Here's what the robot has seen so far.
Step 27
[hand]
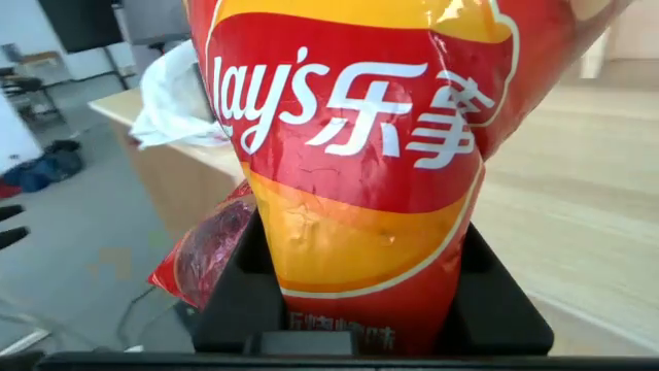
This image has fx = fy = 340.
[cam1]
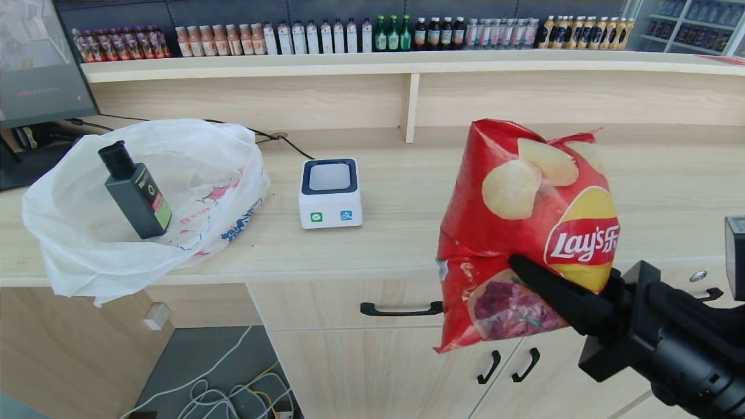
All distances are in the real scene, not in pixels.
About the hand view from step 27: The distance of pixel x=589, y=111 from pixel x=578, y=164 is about 0.128 metres.
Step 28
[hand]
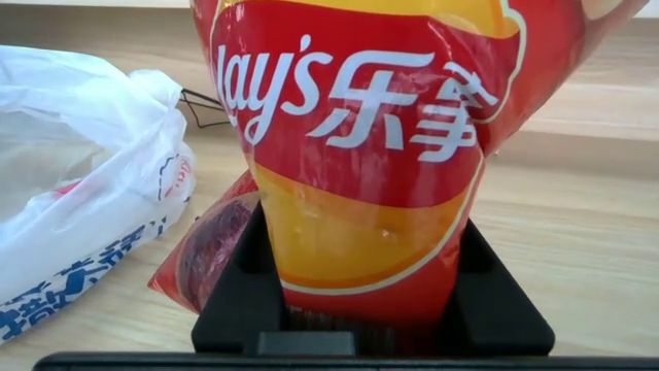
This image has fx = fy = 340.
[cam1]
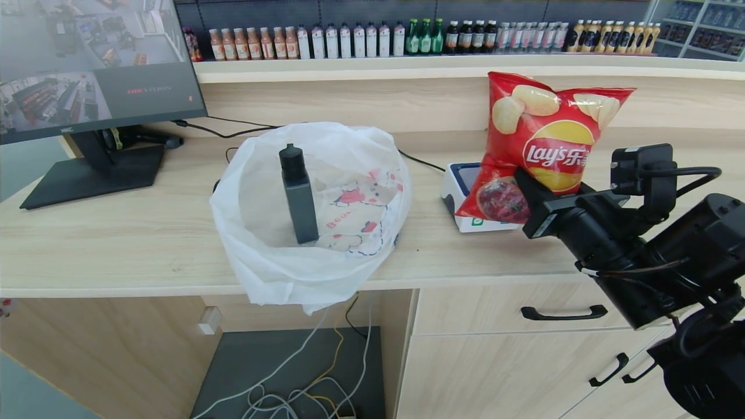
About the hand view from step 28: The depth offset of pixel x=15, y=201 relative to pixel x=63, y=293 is 0.095 metres.
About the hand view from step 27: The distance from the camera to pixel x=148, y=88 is 0.554 metres.
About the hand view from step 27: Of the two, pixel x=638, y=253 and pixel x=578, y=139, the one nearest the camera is pixel x=638, y=253.
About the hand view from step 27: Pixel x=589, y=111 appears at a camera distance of 0.389 metres.
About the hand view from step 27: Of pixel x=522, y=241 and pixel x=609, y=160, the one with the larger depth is pixel x=609, y=160.
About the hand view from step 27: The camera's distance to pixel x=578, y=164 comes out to 0.308 metres.
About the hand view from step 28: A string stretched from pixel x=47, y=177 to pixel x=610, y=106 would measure 0.646 metres.
